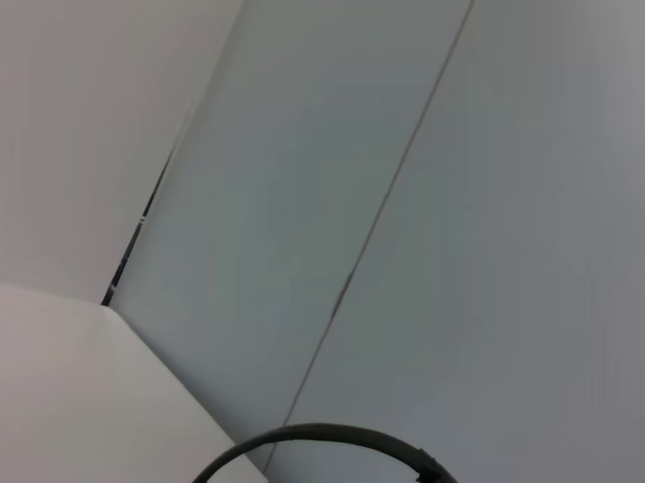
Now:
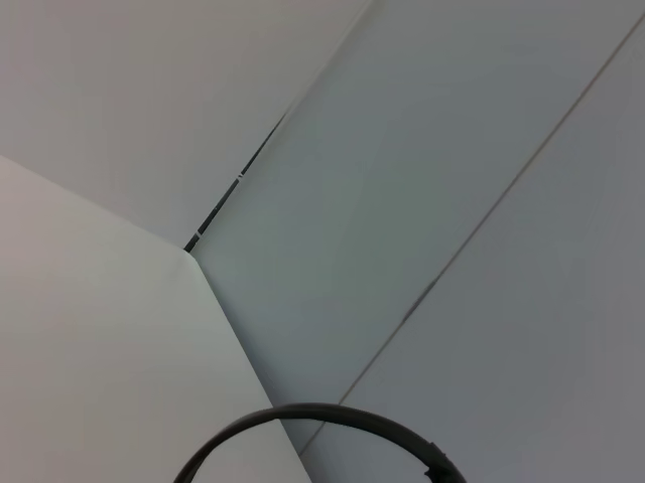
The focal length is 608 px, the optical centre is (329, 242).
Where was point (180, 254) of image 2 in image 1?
[99, 309]
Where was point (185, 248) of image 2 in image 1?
[102, 302]
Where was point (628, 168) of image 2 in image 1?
[494, 131]
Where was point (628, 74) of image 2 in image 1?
[475, 48]
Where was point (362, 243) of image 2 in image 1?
[276, 255]
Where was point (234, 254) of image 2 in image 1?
[154, 296]
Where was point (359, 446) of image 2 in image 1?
[317, 447]
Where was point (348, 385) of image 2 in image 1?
[294, 393]
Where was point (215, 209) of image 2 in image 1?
[124, 258]
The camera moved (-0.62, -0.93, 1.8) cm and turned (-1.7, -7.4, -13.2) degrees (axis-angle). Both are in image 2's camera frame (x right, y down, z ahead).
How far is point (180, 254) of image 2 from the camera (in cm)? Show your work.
In image 1: (99, 309)
Lens distortion: small
With the camera's turn undone = (99, 309) rotated by (1.7, 7.4, 13.2) degrees = (178, 245)
Disparity in y = 245 - 254 = -9 px, too small to triangulate
Depth ~ 83.2 cm
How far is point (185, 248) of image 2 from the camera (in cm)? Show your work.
In image 1: (102, 302)
Lens distortion: small
With the camera's turn undone = (102, 302) rotated by (1.7, 7.4, 13.2) degrees = (182, 240)
Disparity in y = 240 - 248 = -8 px, too small to triangulate
Depth ~ 86.5 cm
